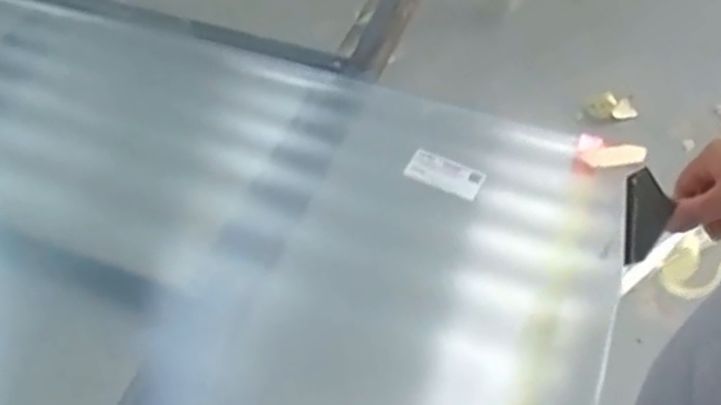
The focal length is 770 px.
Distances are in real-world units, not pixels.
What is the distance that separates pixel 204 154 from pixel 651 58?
152.0 centimetres

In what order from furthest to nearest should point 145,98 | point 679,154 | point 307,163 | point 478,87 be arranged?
point 478,87
point 679,154
point 145,98
point 307,163

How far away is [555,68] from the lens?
200.9 cm

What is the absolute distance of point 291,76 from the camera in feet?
3.003

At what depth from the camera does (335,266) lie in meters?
1.026

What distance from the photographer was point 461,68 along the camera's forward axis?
1829 mm

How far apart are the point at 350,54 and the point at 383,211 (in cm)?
21.1

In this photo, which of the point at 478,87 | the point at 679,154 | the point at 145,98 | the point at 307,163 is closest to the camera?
the point at 307,163

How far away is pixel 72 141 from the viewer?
3.450 ft

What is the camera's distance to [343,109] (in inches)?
36.72

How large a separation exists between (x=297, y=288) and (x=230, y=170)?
185 mm

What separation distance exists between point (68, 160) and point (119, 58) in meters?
0.162

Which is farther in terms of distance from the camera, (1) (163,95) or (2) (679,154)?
(2) (679,154)

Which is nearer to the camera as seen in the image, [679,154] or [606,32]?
[679,154]

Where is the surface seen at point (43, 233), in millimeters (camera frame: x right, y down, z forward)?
(-428, 42, 1035)

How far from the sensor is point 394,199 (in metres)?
1.010

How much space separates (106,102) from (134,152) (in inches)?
2.97

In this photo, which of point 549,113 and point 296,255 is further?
point 549,113

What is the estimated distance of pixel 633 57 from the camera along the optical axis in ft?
6.852

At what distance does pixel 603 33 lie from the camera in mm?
2039

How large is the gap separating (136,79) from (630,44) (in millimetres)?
1502

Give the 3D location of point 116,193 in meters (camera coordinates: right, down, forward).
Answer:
(-0.336, -0.012, 1.053)

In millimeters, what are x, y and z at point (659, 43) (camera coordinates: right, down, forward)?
(815, -433, 2086)
